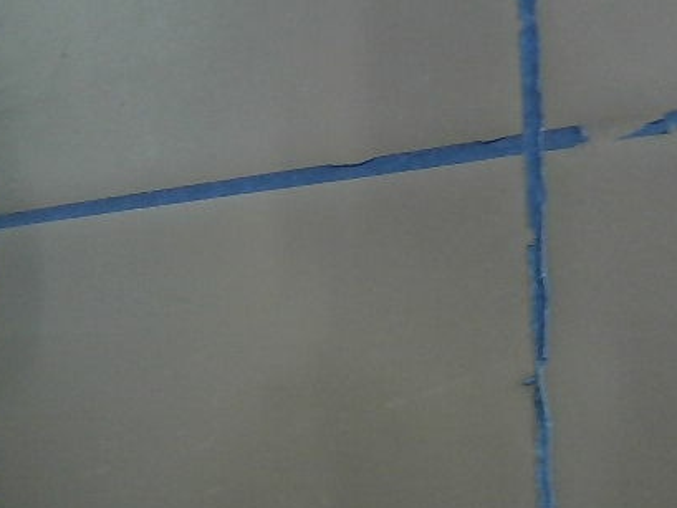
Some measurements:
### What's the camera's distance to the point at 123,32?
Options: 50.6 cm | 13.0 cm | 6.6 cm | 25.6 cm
50.6 cm

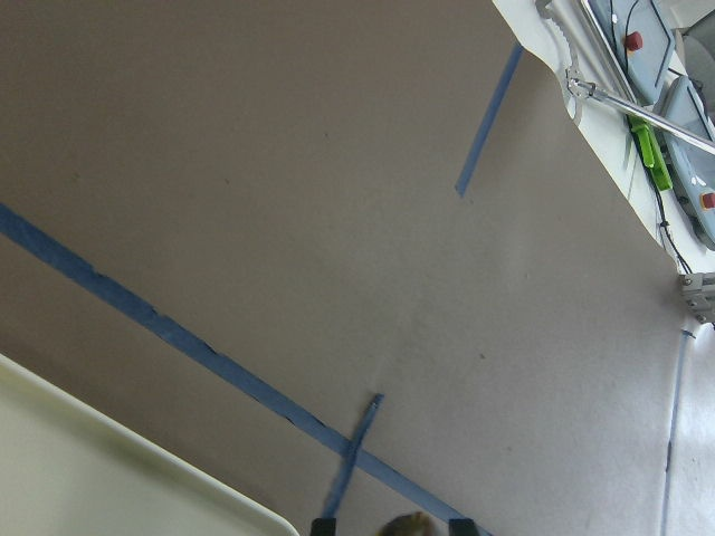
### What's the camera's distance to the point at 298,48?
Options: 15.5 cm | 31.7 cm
31.7 cm

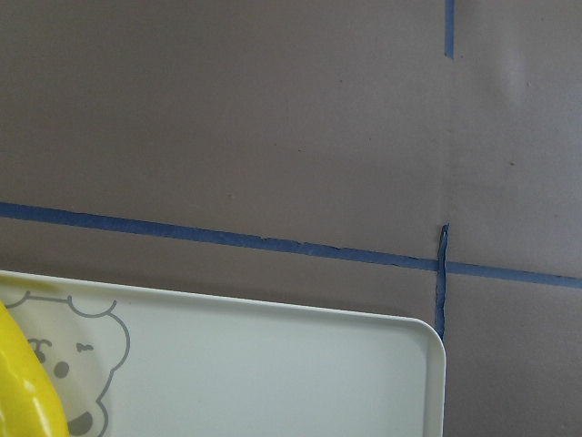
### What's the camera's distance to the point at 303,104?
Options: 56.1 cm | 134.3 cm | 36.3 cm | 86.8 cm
36.3 cm

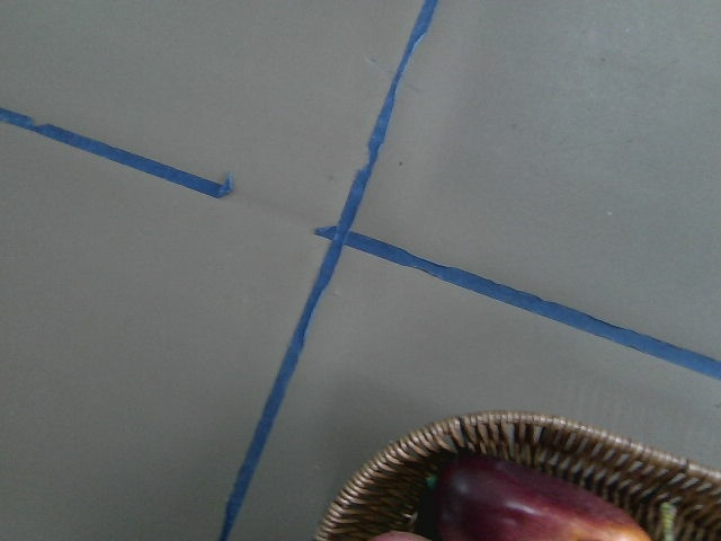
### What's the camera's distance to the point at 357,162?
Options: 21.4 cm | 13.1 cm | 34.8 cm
34.8 cm

